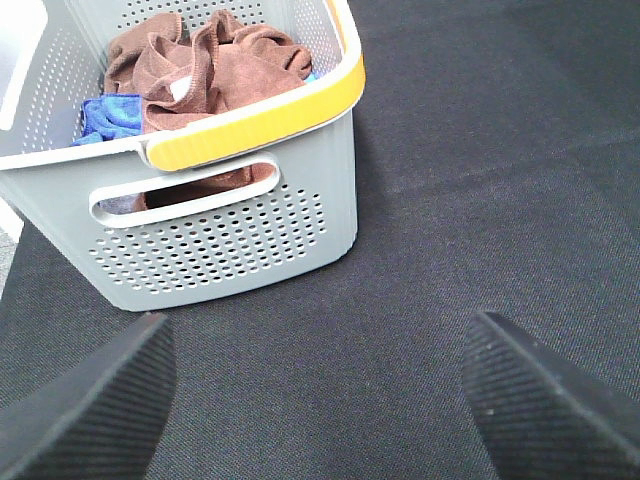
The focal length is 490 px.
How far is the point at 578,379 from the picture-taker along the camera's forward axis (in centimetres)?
8.7

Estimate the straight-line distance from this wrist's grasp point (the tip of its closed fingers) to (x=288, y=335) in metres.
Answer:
0.28

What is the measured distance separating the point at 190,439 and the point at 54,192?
0.636 ft

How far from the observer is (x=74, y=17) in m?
0.54

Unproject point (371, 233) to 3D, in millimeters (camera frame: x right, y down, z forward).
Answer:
(49, 14, 454)

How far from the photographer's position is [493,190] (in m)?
0.47

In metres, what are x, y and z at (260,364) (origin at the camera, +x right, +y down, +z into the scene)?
(-0.045, 0.114, 0.385)

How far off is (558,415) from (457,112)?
1.647 ft

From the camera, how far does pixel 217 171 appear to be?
313 millimetres

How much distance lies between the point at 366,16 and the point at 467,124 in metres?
0.27

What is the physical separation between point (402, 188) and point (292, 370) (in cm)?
20.8

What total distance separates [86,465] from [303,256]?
1.085ft

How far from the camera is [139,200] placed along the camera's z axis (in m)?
0.35

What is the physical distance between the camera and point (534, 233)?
43.0cm

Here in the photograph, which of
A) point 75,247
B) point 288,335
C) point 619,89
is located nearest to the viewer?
point 75,247

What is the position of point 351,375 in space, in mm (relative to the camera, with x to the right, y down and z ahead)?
(25, 118, 370)

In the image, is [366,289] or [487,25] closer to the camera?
[366,289]

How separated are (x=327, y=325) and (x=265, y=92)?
0.24 m

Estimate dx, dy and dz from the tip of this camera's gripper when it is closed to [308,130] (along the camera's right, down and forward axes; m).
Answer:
(-0.006, -0.086, 0.185)

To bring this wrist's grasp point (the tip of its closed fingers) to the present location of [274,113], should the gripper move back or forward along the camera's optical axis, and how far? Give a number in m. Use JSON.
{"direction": "forward", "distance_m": 0.170}

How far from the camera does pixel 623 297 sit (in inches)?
15.06

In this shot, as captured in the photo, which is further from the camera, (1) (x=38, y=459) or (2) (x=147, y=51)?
(2) (x=147, y=51)

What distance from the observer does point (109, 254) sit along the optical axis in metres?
0.36

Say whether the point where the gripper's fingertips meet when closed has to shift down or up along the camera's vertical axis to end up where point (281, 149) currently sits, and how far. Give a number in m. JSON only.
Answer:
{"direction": "up", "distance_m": 0.076}

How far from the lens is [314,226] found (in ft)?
1.26

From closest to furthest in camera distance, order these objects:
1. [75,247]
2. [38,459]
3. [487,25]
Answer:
[38,459] < [75,247] < [487,25]

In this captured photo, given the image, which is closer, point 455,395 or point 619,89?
point 455,395
